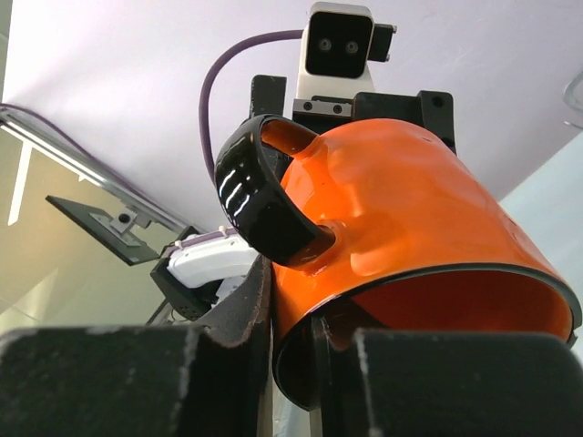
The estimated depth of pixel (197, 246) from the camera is 18.5 inches.
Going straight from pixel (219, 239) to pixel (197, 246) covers 1.9 inches.
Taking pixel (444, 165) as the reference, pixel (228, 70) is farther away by 20.8 inches.
